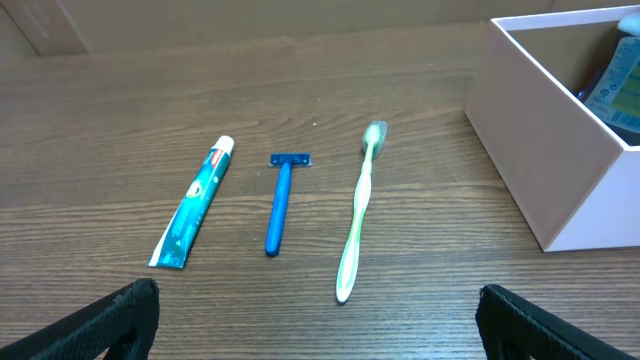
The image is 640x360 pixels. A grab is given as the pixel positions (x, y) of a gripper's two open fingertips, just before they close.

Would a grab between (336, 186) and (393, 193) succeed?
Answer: Yes

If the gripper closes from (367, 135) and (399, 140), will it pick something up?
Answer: No

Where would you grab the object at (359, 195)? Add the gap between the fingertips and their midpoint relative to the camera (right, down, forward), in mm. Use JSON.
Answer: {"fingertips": [[353, 178], [381, 184]], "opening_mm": 27, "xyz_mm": [42, 0, 303]}

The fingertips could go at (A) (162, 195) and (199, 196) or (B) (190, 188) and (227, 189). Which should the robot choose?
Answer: B

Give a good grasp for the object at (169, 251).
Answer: [[178, 192], [233, 198]]

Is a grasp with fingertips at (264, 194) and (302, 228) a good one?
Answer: Yes

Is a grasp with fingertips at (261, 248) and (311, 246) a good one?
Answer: No

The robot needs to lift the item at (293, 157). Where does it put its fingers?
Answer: [[265, 200], [301, 201]]

